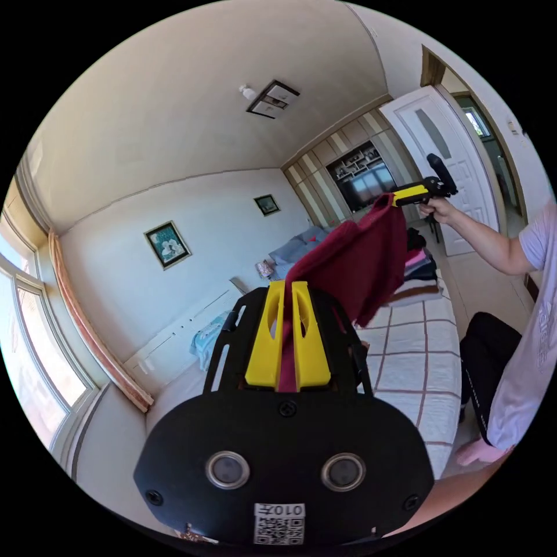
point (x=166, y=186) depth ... 225.7 cm.
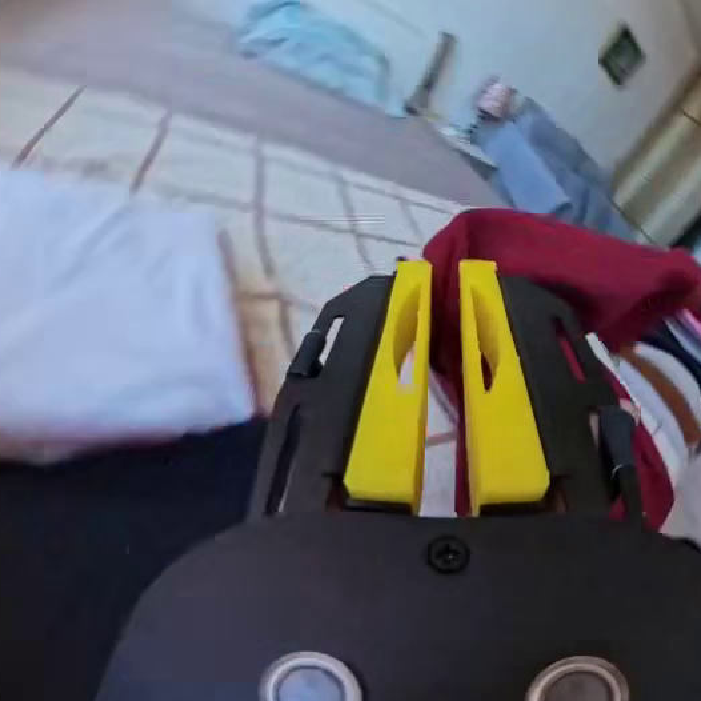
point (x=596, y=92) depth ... 245.1 cm.
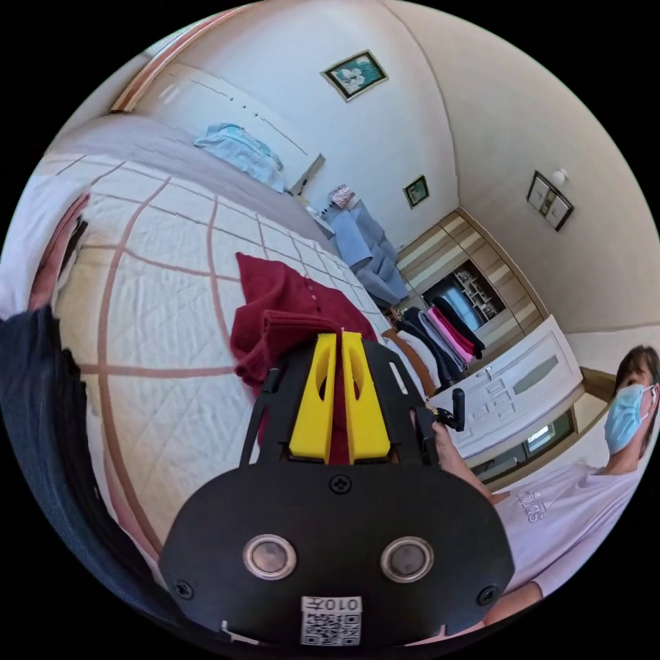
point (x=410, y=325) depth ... 88.9 cm.
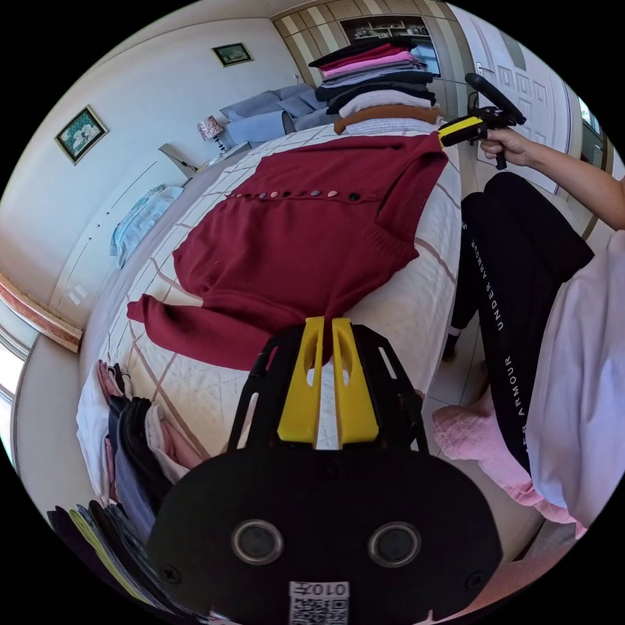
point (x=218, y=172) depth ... 101.7 cm.
